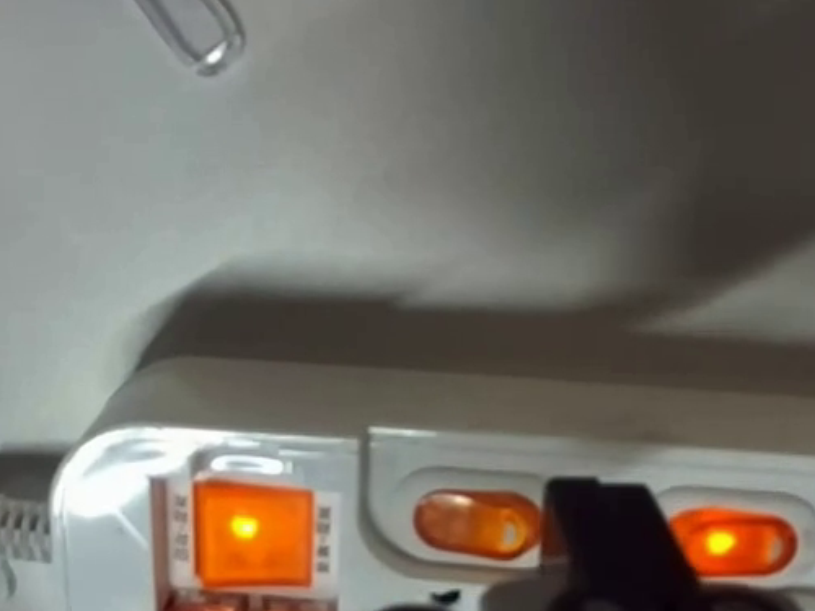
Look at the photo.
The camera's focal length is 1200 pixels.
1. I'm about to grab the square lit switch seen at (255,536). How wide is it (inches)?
Best guess: 0.8 inches.
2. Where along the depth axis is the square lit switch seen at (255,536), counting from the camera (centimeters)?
I'd estimate 21.1 centimeters.
